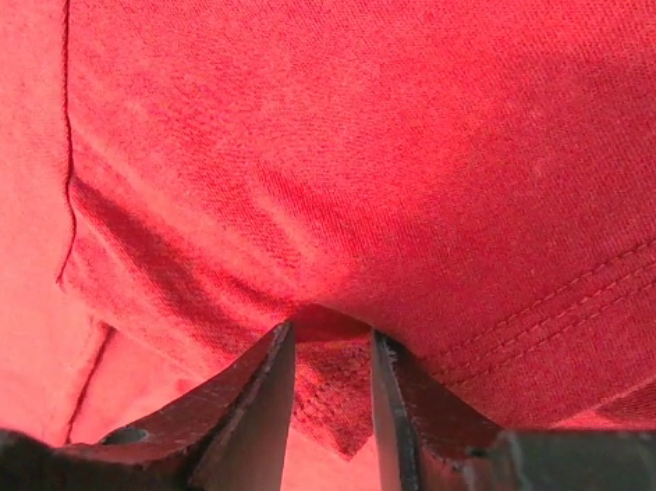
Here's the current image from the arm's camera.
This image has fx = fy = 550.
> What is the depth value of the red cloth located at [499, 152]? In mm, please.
104
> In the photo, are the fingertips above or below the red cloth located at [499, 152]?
below
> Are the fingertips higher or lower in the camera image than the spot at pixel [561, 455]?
higher
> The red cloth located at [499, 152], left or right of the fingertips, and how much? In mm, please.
right: 34
